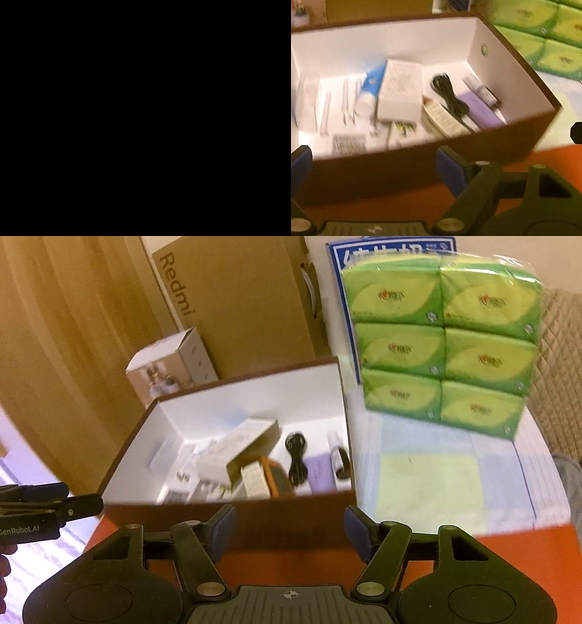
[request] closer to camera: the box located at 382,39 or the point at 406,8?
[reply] The box located at 382,39
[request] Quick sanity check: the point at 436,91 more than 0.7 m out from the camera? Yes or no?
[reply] No
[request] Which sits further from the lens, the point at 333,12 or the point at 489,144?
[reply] The point at 333,12
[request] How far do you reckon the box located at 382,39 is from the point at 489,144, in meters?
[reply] Roughly 0.251 m
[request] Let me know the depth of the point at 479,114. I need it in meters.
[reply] Roughly 0.425 m
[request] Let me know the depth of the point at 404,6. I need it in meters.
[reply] Roughly 0.526 m
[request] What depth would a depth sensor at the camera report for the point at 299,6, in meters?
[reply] Roughly 0.346 m
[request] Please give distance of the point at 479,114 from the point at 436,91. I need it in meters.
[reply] Roughly 0.087 m
